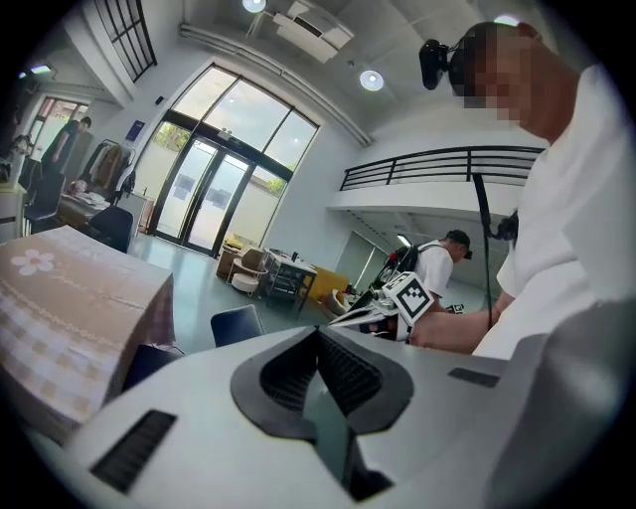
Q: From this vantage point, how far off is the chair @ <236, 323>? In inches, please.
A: The camera is 20.4in from the chair @ <236, 323>.
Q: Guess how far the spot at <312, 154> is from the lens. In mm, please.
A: Approximately 3584mm.
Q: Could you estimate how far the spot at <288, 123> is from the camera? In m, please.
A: 3.244m.
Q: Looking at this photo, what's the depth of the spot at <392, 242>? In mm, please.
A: Approximately 5279mm.
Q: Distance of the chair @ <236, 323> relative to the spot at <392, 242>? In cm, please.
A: Straight line: 573.7cm.
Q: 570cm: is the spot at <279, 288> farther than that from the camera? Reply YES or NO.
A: NO
